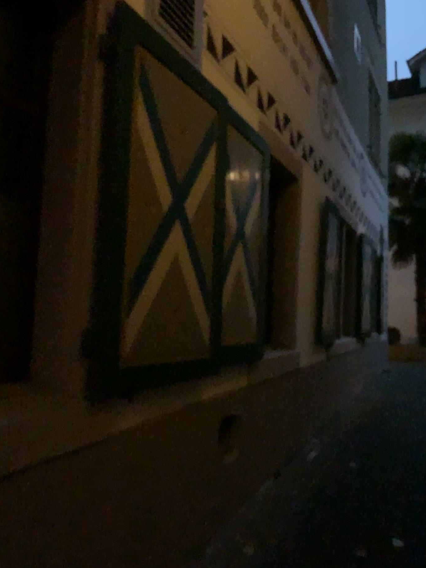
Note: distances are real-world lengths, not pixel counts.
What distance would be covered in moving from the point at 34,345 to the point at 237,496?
192cm

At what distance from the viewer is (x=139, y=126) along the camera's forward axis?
2042mm

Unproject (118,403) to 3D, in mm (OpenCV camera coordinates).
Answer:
(-381, 480, 2024)

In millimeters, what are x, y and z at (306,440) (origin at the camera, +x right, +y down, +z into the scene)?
(856, 1429, 4586)

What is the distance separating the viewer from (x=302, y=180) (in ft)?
14.9

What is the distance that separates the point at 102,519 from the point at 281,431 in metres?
2.34

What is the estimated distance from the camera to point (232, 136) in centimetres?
291

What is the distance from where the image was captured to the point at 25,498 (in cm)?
156

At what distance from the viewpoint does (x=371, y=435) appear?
490cm

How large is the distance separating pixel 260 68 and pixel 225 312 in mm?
1871

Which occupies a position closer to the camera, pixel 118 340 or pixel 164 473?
pixel 118 340

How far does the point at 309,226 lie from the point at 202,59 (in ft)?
7.70

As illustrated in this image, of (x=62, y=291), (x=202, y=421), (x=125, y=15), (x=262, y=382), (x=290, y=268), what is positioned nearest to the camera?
(x=62, y=291)

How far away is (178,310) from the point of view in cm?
230

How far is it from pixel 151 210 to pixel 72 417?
0.88m

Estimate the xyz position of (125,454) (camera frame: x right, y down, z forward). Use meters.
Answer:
(-0.36, 0.70, 2.06)

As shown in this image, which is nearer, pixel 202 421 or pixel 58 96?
pixel 58 96

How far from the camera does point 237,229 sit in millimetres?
2994

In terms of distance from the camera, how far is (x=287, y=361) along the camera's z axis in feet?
13.9

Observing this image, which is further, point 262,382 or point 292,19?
point 292,19

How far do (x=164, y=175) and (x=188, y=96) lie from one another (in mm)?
456

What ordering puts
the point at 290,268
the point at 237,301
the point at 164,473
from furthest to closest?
the point at 290,268 → the point at 237,301 → the point at 164,473

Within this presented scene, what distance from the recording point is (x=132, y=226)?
2027mm
